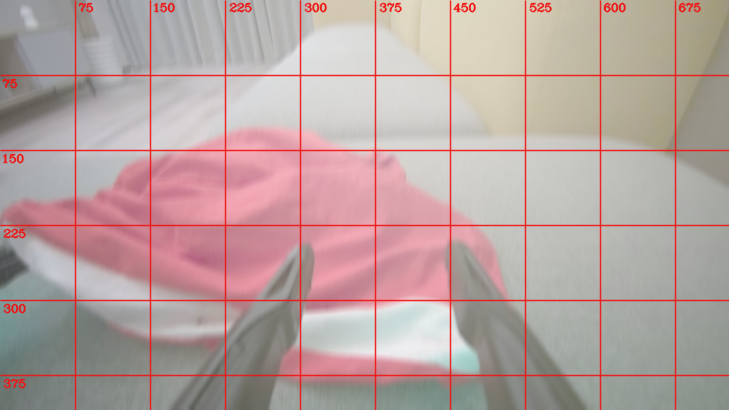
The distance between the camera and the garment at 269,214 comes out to 205 millimeters.
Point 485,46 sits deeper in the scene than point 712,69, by 188 millimeters.
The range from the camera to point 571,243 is 231 millimeters.
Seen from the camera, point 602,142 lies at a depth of 436 millimeters.
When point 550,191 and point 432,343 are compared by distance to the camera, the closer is point 432,343.
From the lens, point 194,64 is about 3505 millimeters away.
